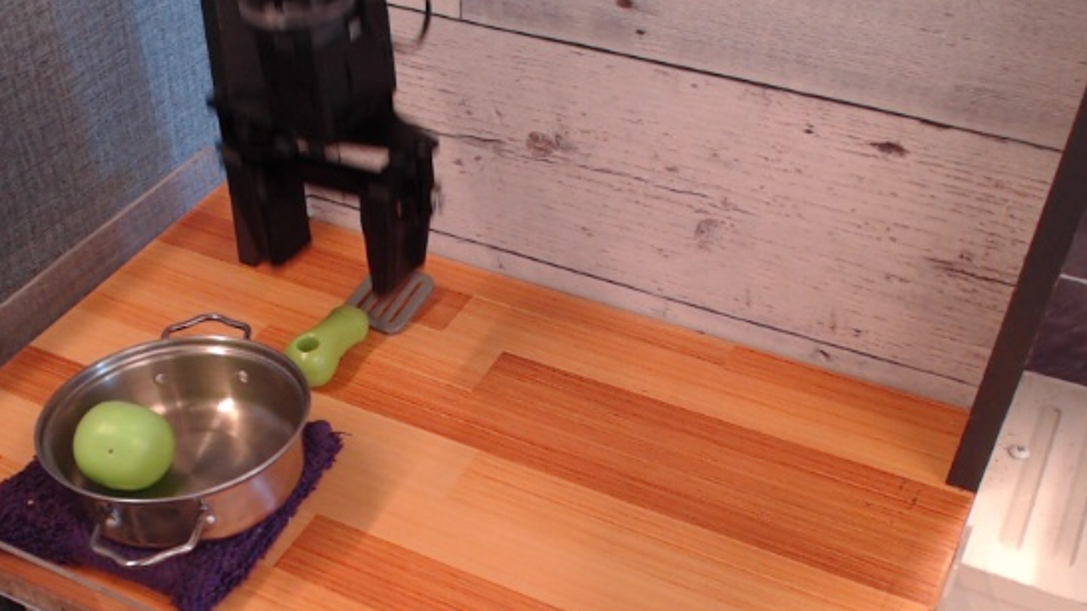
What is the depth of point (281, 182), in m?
0.49
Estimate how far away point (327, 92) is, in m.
0.43
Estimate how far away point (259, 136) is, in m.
0.47
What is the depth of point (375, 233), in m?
0.46
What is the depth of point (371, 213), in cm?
45.1
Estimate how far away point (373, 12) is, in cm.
44.0
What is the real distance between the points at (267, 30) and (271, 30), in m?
0.002
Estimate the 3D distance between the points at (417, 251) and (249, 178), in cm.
7.1
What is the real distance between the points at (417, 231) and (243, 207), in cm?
7.1
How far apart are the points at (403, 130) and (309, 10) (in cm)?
5.3
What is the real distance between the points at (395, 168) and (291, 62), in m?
0.05
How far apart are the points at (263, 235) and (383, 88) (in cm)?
7.8
